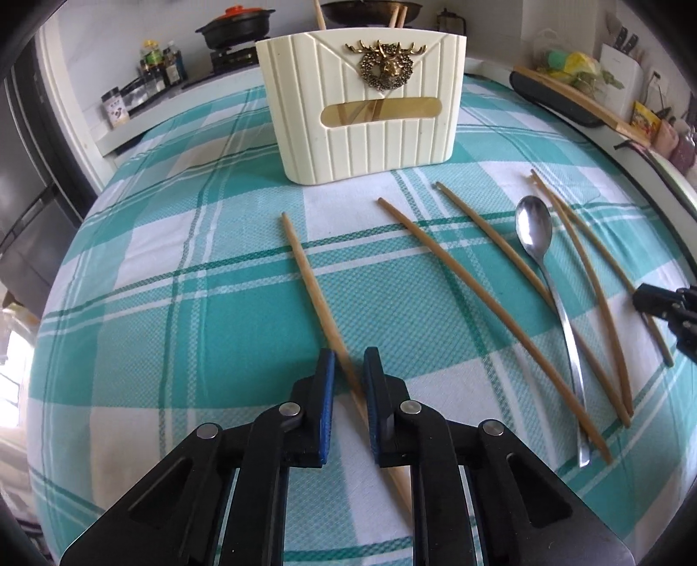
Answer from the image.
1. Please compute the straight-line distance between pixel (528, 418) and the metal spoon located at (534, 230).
12.2 cm
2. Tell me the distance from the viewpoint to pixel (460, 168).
21.6 cm
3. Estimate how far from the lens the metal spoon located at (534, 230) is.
14.9 cm
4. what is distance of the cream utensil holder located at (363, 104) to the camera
15.9 cm
